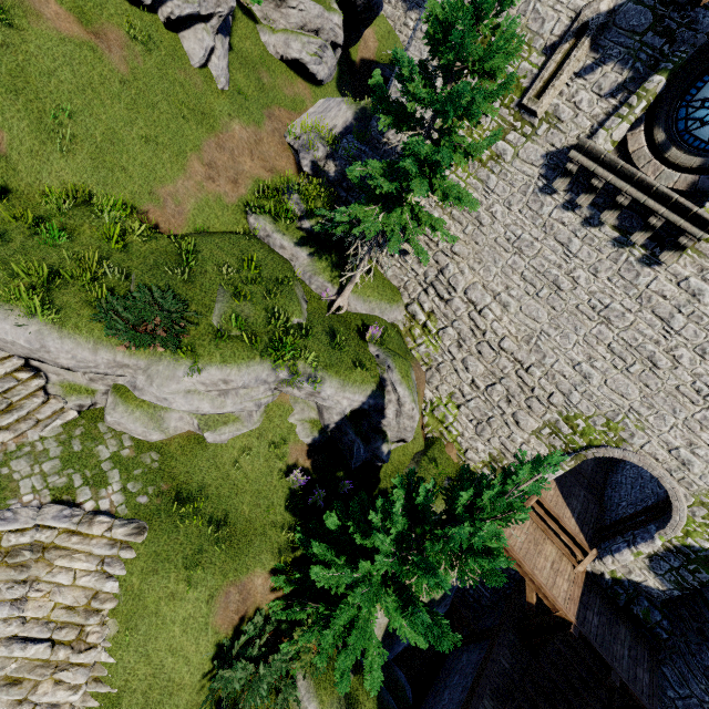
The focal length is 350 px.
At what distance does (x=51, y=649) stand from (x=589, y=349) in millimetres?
15696

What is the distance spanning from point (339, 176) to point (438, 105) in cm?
749

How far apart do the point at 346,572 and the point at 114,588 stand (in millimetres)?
5309

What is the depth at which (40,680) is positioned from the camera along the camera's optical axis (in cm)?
717

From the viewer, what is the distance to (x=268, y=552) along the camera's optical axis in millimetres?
9594

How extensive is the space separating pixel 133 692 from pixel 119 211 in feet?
40.9

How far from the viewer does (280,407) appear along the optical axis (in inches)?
438

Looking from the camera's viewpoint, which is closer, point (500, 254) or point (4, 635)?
point (4, 635)

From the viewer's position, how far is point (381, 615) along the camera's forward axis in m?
10.6

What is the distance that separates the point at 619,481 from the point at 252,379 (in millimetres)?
17580

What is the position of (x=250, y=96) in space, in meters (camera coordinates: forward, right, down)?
(15.52, -4.54, -11.28)

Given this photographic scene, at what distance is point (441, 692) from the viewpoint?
486 inches

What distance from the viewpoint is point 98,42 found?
11000 mm

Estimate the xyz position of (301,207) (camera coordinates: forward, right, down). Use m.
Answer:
(13.98, -2.07, -5.79)

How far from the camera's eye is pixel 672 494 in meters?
10.8

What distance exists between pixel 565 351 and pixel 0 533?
15.6 m

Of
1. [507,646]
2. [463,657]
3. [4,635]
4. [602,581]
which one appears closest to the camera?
[4,635]

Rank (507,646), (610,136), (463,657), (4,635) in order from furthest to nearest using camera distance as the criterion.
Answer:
(463,657) > (507,646) > (610,136) > (4,635)

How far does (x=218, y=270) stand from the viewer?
1145cm

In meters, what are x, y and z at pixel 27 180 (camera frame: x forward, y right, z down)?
(9.67, -8.93, -4.76)

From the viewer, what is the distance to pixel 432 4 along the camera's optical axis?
27.8 ft

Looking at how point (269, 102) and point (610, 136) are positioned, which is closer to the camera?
point (610, 136)

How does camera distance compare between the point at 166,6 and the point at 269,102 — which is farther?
the point at 269,102
